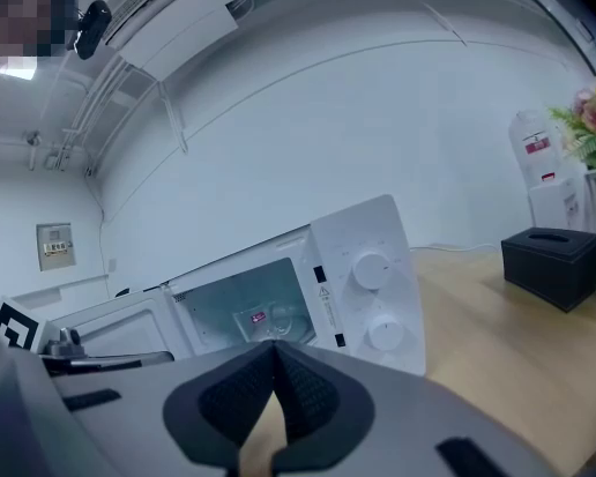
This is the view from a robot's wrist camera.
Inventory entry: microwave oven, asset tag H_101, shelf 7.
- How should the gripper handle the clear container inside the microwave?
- Grip it gently and keep it level while lifting it clear of the opening.
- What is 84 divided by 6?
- 84 divided by 6 is 14.
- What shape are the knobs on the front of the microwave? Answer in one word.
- Round
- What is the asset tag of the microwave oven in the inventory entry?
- The asset tag is H_101.
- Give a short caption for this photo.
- Gripper facing an open white microwave
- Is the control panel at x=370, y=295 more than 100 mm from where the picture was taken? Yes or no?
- yes
